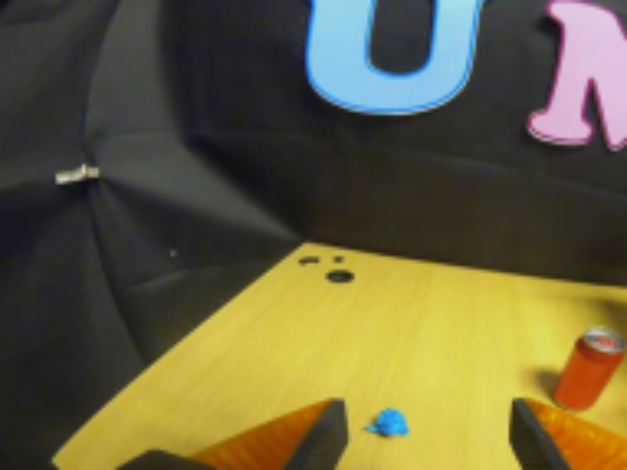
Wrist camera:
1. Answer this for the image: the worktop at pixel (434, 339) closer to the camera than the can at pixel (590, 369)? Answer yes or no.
no
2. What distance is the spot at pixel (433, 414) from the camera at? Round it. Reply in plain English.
Somewhere near 33 cm.
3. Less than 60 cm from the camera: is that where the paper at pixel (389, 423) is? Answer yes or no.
yes
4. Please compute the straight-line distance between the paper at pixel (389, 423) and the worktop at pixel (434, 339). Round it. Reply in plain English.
I get 20 cm.
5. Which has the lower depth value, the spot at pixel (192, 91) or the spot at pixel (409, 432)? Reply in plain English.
The spot at pixel (409, 432), it seems.
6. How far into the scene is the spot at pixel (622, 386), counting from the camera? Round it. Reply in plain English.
Roughly 29 cm.
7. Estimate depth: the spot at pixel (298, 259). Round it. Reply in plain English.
Roughly 76 cm.
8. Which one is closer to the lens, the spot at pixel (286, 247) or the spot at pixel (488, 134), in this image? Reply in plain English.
The spot at pixel (488, 134) is the nearer one.
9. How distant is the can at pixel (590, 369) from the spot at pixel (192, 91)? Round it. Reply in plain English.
The distance is about 90 cm.
